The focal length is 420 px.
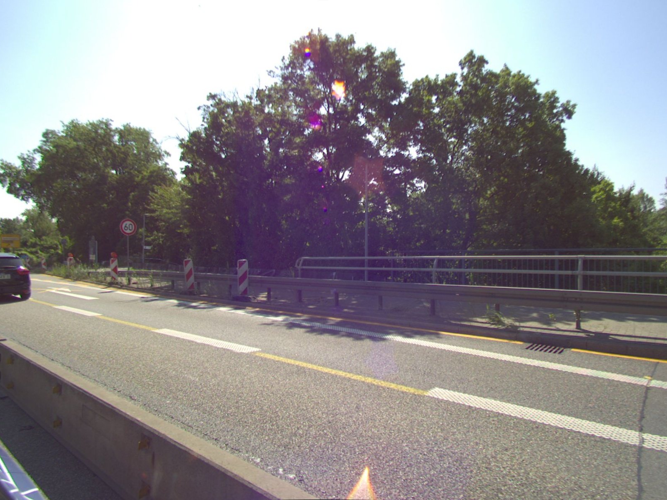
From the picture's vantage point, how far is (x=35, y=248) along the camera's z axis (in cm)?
7280

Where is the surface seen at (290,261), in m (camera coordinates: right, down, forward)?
(-2.01, 0.53, 19.26)

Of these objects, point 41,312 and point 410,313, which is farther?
point 41,312

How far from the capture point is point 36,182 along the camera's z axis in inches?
1908

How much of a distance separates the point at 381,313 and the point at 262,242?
11.2 m

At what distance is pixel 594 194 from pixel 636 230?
4.40m

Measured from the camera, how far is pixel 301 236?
57.7 ft

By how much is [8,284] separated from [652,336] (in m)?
15.6

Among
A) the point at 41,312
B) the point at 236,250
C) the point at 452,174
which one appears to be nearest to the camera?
the point at 41,312

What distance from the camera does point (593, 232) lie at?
12.0 m

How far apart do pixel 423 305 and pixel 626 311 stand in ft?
11.7

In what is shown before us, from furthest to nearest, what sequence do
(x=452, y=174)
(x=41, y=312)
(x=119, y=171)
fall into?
(x=119, y=171), (x=452, y=174), (x=41, y=312)

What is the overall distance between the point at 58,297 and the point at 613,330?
58.2ft

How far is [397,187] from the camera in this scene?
15033mm

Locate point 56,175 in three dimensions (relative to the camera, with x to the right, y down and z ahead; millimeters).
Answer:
(-32461, -8500, 48049)

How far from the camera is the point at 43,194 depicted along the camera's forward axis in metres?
50.3

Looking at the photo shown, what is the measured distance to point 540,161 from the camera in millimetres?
12790

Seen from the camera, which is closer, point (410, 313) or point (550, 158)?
point (410, 313)

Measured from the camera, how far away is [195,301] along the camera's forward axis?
529 inches

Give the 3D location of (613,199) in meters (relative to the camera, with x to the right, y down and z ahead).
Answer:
(10.39, -1.83, 15.62)

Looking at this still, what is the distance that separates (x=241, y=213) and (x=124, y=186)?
32.2 meters

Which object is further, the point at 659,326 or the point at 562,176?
the point at 562,176

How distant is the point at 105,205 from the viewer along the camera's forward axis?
42163 mm
